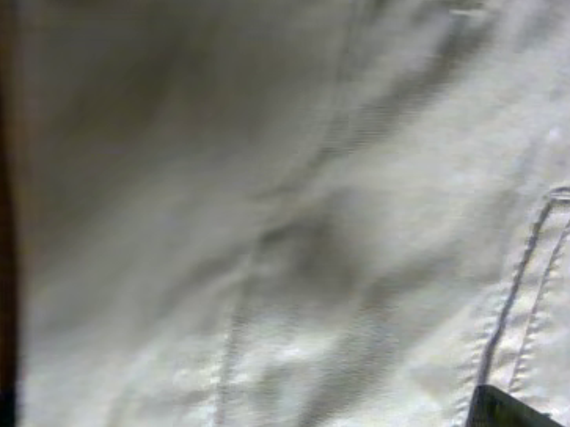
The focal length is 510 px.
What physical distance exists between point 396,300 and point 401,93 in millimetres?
46

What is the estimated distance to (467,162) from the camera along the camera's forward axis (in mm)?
112

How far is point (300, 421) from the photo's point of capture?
0.12 meters

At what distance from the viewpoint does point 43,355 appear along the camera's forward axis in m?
0.09

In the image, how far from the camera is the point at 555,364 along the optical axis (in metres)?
0.15

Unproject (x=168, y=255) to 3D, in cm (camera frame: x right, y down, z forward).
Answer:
(-2.1, 0.8, 9.0)

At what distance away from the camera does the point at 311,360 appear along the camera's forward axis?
112 millimetres

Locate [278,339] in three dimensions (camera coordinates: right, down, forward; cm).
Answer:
(-0.1, 2.7, 10.7)

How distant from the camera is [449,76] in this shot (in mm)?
101

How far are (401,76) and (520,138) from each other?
0.121 ft

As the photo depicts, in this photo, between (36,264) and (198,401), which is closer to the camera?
(36,264)

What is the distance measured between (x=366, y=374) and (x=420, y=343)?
1.5cm

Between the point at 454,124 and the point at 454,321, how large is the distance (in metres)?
0.05

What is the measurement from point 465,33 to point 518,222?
0.05 meters

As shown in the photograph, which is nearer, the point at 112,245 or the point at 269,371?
the point at 112,245

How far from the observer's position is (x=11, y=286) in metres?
0.09

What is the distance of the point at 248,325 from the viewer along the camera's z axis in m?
0.10

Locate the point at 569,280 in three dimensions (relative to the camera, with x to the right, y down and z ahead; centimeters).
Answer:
(7.6, 1.8, 14.1)

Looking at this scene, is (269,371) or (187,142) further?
(269,371)

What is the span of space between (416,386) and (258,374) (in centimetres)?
4.5

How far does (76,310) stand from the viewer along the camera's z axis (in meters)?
0.09
